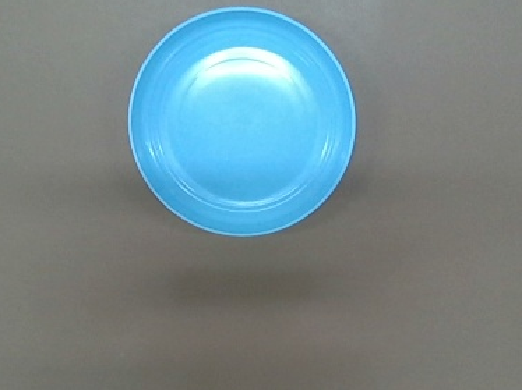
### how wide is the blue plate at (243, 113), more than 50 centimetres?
No.

